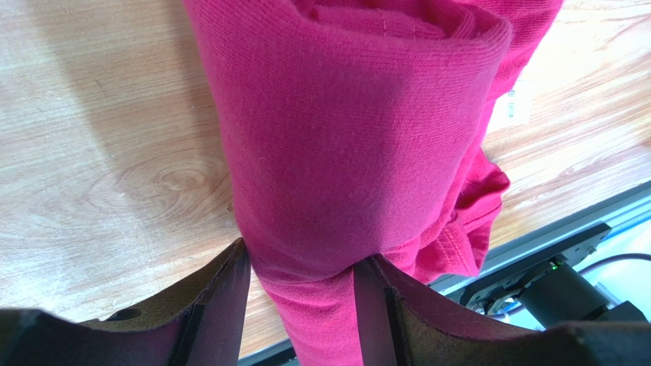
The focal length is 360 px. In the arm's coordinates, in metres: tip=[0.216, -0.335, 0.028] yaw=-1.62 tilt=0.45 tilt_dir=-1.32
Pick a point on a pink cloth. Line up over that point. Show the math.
Pink cloth: at (358, 83)
Going straight down, the gripper lands at: (301, 247)
Offset right in the picture ≈ 0.004 m
Offset up in the picture ≈ 0.079 m
Picture right, in the arm's axes = (cos(yaw), sin(yaw)) = (cos(-1.62), sin(-1.62)) = (-0.049, -0.999)
Picture up, in the arm's axes = (-sin(yaw), cos(yaw)) = (0.999, -0.049)
Move = offset right · picture right + offset up · picture up = 0.004 · (-0.049, -0.999) + 0.079 · (0.999, -0.049) = (0.079, -0.008) m
Target = tip + move = (0.216, -0.335) + (0.079, -0.008) = (0.295, -0.343) m
Distance to move = √(0.079² + (-0.008)²) = 0.079 m
Lined up before moving (within 0.02 m)? 0.079 ≥ 0.02, so no
